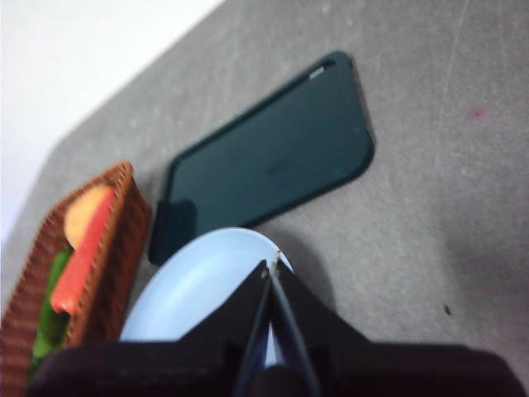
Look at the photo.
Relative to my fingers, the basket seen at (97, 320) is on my left.
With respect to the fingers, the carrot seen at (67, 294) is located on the left.
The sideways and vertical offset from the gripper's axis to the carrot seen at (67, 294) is 19.0 cm left and 13.7 cm down.
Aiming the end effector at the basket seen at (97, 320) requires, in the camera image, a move down.
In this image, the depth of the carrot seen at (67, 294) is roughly 34.8 cm.
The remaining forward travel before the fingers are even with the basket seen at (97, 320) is 18.1 cm.
